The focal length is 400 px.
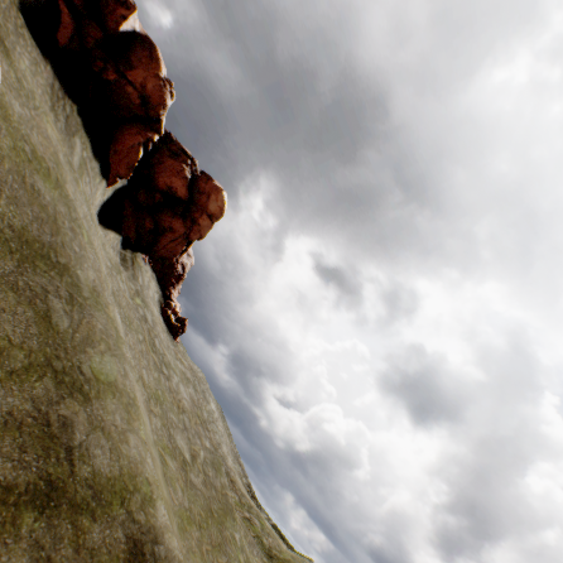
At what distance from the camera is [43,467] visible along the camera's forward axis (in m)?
9.47

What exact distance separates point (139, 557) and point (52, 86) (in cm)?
1743

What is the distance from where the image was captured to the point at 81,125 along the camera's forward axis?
19644 mm

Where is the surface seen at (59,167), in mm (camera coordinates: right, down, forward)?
(-7931, -3993, 15542)

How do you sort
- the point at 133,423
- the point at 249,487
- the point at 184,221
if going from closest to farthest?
the point at 133,423
the point at 184,221
the point at 249,487

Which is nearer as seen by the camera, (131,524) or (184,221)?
(131,524)

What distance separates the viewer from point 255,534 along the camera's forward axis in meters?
38.3

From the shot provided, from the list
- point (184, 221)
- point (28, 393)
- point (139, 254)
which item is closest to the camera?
point (28, 393)

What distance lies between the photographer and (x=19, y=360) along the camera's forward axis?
10.3 metres

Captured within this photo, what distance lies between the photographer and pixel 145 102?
73.5ft

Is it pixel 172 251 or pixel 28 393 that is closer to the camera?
pixel 28 393

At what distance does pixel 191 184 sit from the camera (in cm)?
3250

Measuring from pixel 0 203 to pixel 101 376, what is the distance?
5.60 m

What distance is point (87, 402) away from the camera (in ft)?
39.0

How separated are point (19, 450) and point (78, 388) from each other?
107 inches

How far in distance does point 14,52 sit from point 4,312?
9.95m

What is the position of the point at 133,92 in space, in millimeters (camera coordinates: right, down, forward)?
(-7356, -9270, 21676)

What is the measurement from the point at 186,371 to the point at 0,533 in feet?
72.7

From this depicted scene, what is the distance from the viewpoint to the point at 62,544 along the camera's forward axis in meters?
8.98

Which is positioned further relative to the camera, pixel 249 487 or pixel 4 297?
pixel 249 487

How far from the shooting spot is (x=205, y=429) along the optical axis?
90.9ft

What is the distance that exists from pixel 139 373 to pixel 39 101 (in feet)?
39.0

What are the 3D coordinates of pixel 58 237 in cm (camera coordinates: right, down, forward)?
(-705, -129, 1353)
